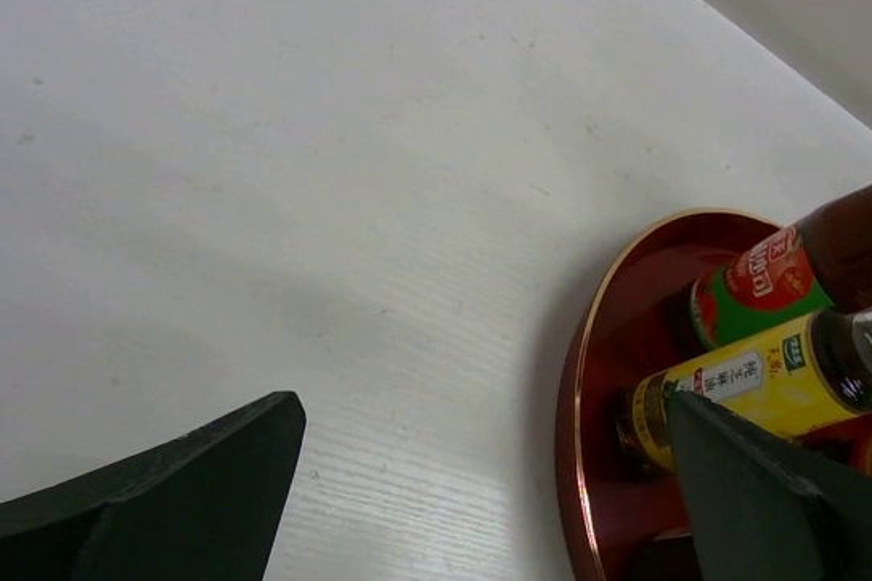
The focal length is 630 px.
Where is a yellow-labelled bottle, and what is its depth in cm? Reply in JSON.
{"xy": [823, 368], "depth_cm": 19.8}
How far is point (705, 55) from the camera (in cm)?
45.9
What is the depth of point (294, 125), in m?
0.26
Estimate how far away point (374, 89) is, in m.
0.29
